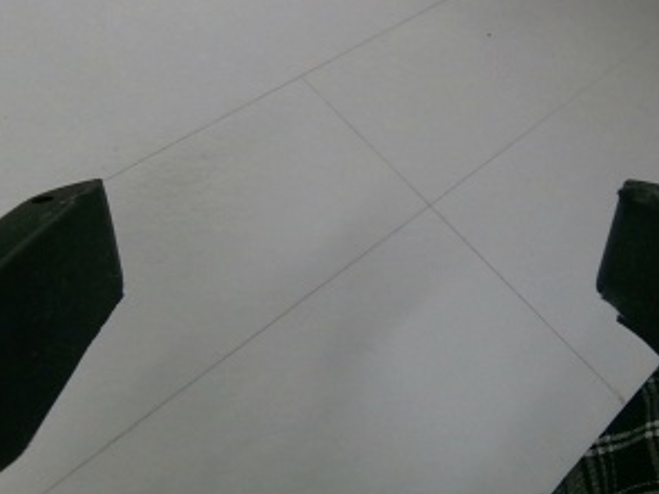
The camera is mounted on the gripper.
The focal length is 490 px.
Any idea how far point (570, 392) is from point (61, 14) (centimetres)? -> Straight line: 29.2 centimetres.
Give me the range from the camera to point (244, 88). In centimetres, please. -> Estimated at 23.2 centimetres.
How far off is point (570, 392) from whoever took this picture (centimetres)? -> It's roughly 18.3 centimetres from the lens.
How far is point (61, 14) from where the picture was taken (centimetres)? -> It's roughly 24.1 centimetres from the lens.
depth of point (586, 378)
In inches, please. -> 7.3 inches or so.
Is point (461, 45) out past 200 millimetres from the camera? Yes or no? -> Yes.
